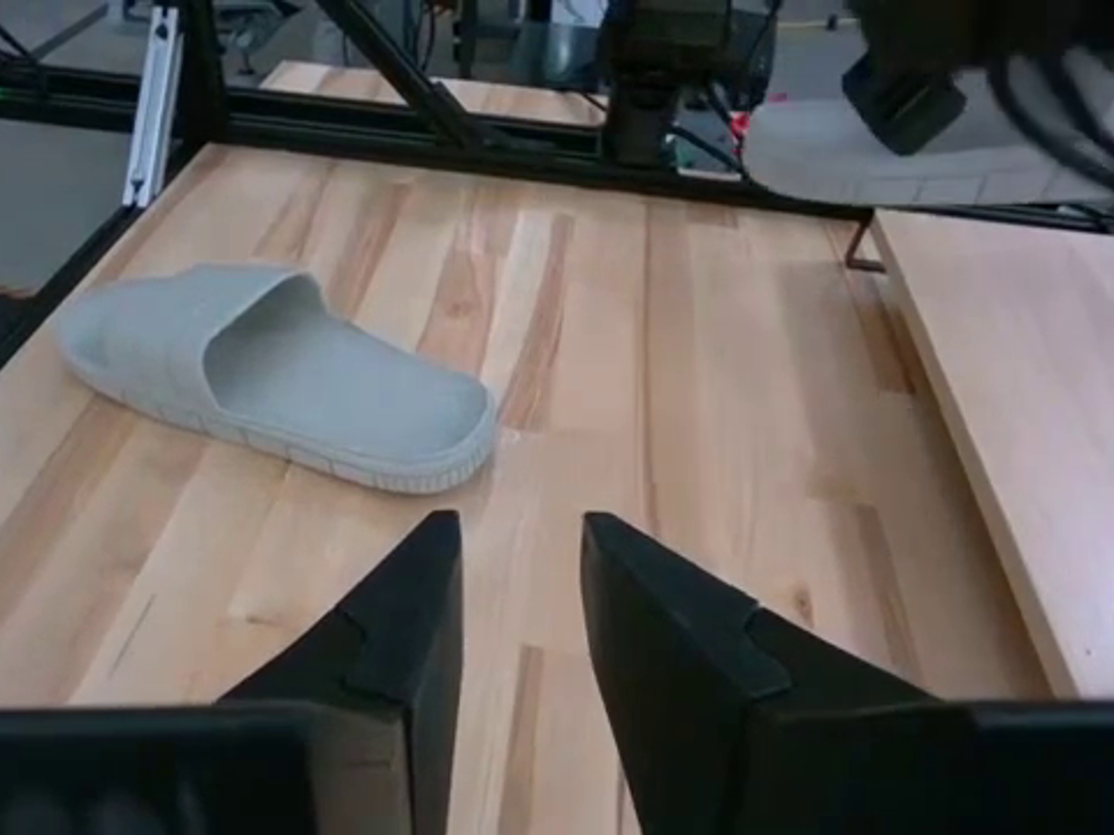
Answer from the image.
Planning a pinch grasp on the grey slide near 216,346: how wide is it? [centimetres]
10.1 centimetres
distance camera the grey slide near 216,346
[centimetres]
39.1 centimetres
